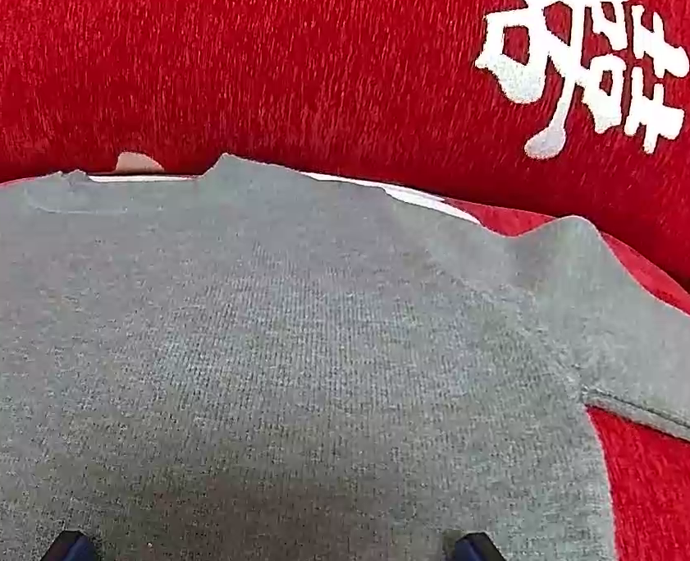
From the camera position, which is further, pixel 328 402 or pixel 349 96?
pixel 349 96

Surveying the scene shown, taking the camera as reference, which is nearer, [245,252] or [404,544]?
[404,544]

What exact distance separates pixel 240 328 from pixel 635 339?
0.17m

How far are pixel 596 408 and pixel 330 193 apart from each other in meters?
0.19

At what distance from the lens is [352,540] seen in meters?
0.11

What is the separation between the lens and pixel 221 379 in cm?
14.8

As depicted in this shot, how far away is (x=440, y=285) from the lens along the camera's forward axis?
20.4 centimetres

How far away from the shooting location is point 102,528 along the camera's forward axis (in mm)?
98

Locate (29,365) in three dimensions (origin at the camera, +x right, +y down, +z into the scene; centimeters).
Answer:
(-10.5, 2.4, 14.5)

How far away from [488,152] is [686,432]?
245 millimetres

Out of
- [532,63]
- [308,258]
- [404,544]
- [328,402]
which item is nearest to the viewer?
[404,544]

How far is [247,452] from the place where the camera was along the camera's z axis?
124 mm

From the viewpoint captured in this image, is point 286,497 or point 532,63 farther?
point 532,63

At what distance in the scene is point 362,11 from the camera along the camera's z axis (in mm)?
305

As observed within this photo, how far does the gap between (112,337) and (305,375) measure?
0.07 m

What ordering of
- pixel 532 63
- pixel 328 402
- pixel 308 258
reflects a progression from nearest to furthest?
pixel 328 402 < pixel 308 258 < pixel 532 63

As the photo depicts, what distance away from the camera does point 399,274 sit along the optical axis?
0.21 meters

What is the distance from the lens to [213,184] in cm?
30.5

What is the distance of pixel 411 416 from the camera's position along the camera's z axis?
0.14 metres

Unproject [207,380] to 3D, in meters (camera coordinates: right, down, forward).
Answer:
(-0.041, 0.030, 0.147)

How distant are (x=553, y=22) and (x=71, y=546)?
39.4cm

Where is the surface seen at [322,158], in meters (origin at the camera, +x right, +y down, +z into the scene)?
(-0.015, -0.090, 0.365)

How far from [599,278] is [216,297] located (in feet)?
0.62
